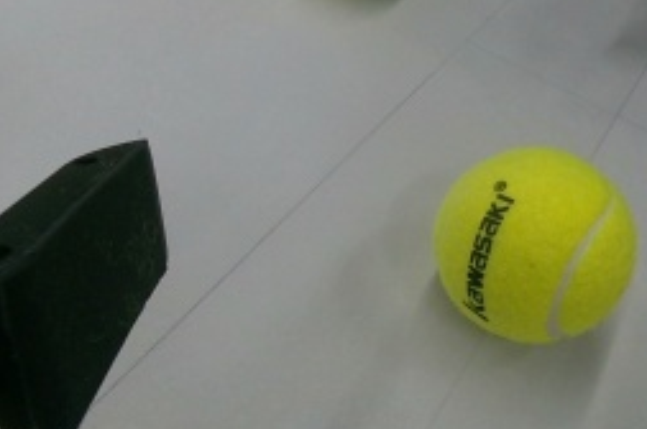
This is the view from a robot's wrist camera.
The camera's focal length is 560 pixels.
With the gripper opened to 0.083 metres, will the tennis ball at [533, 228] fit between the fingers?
Yes.
